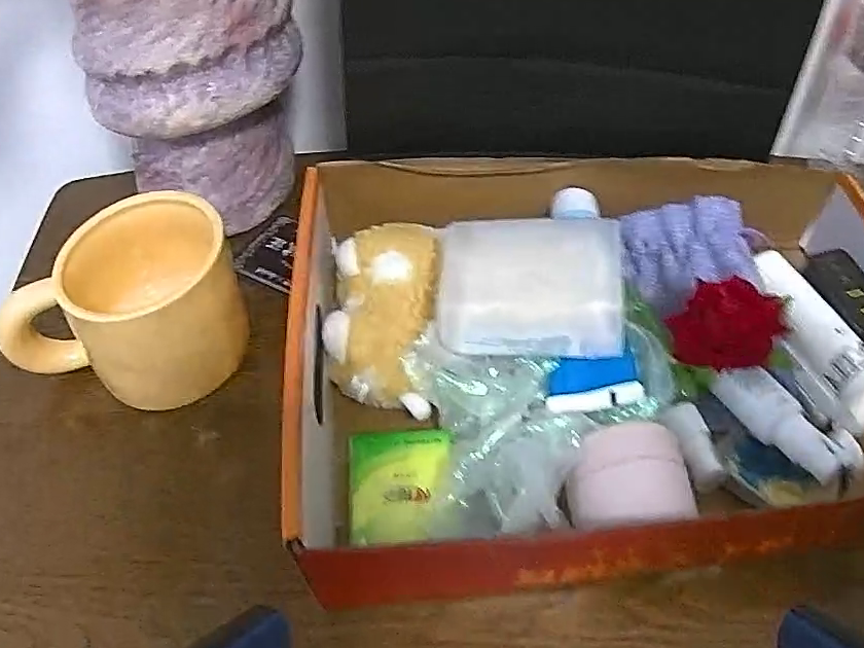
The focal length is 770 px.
The plush toy stays put; if you carried the pink jar there, would you move it right or left across the image? left
To bring the orange cardboard box at (627, 560) to the plush toy, is the motion to the right or to the left in the image? left
If the green packet were picked up and set down at the pink jar, which way would it have moved across the image: left or right? right
On screen, is the pink jar positioned down or up compared with the plush toy? down
